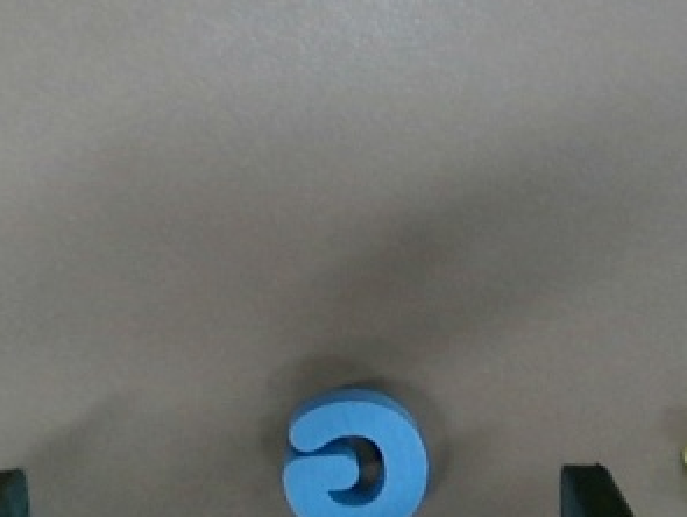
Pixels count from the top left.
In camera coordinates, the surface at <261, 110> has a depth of 190 mm.
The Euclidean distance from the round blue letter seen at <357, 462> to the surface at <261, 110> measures 80 mm.
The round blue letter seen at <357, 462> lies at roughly 204 mm from the camera.
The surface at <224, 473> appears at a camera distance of 207 mm.
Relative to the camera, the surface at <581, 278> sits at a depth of 198 mm.
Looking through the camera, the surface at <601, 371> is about 202 mm away.
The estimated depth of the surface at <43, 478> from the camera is 207 mm.
